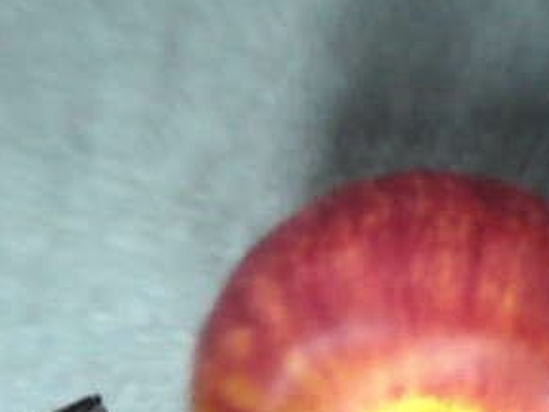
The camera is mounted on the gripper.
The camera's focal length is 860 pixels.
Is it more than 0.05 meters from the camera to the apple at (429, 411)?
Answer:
Yep.
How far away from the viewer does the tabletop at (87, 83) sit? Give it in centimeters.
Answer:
Around 18.4 centimeters.
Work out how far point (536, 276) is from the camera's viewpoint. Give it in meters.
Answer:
Around 0.107 meters.
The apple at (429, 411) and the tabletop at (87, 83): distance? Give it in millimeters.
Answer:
Around 106 millimeters.
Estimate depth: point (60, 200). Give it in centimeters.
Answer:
Around 18.7 centimeters.
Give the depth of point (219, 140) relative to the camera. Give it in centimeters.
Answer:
Around 17.9 centimeters.
